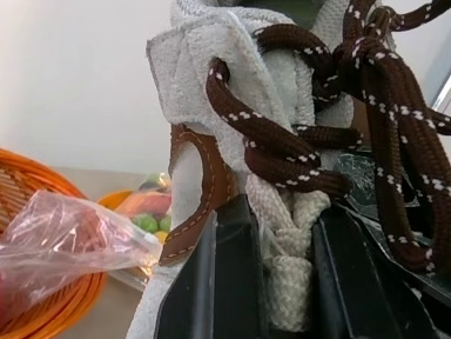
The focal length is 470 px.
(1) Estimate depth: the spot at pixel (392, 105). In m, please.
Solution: 0.070 metres
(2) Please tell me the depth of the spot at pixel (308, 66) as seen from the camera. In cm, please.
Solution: 8.8 centimetres
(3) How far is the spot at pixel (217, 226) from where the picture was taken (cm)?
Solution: 7.4 centimetres
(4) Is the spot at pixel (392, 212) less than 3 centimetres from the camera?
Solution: No
